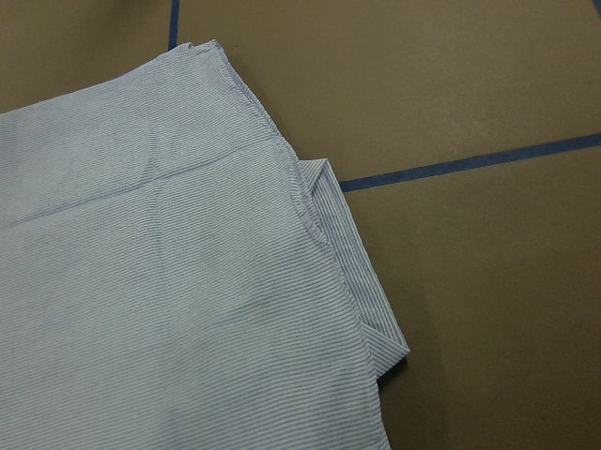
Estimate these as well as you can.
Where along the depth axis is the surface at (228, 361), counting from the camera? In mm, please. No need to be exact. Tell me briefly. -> The depth at the surface at (228, 361) is 286 millimetres.
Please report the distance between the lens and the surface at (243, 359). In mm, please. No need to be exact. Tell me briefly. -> The depth at the surface at (243, 359) is 283 millimetres.
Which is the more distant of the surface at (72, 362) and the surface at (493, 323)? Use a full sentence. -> As for the surface at (72, 362) and the surface at (493, 323), the farther away is the surface at (72, 362).
